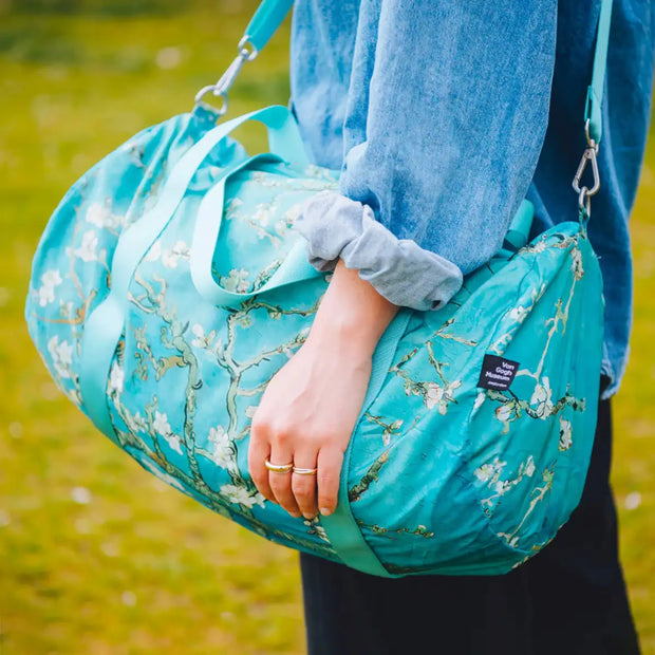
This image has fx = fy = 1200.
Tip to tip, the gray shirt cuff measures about 5.4 inches.
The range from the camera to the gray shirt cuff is 36.6 inches.
